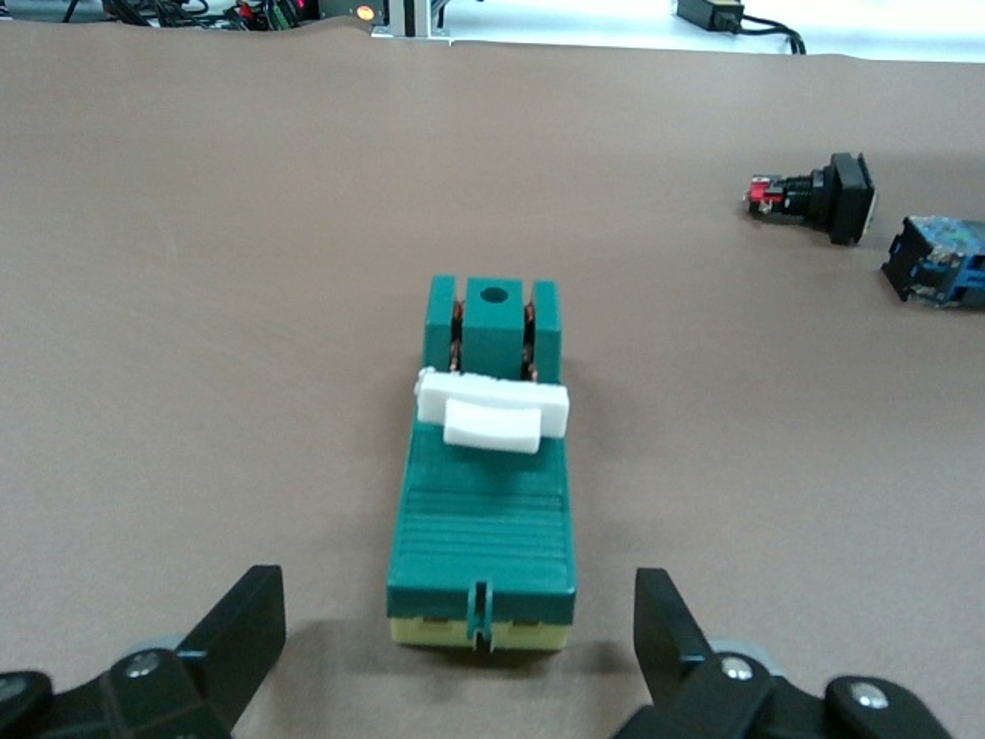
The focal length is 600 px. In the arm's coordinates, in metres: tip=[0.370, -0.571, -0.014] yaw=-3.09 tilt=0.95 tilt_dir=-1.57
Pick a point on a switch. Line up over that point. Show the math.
Switch: pixel (488, 491)
Going straight down, the gripper lands at: (459, 601)
Error right in the picture ≈ 0.007 m
Error up in the picture ≈ 0.012 m
Picture right, in the arm's axes = (cos(yaw), sin(yaw)) = (cos(-3.09), sin(-3.09)) = (-0.999, -0.052)
Picture up, in the arm's axes = (-sin(yaw), cos(yaw)) = (0.052, -0.999)
Move = error right × picture right + error up × picture up = 0.007 × (-0.999, -0.052) + 0.012 × (0.052, -0.999) = (-0.006, -0.012) m
Target = tip + move = (0.370, -0.571) + (-0.006, -0.012) = (0.364, -0.583) m
Distance to move = √((-0.006)² + (-0.012)²) = 0.013 m
Lined up to begin with (within 0.02 m)? 0.013 < 0.02, so yes
